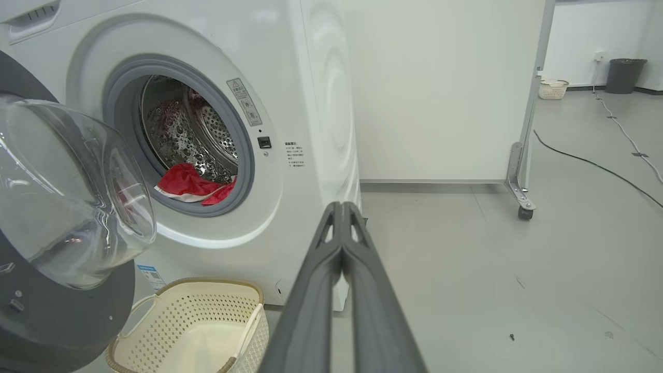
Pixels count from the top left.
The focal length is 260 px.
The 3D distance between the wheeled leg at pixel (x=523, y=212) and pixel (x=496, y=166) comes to 0.18 m.
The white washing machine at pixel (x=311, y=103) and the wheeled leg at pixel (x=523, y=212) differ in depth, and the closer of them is the white washing machine.
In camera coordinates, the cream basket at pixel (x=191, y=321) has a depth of 0.61 m.
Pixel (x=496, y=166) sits 0.89 m from the camera.
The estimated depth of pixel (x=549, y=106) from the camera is 1.78 m.
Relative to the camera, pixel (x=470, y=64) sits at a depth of 0.74 m.
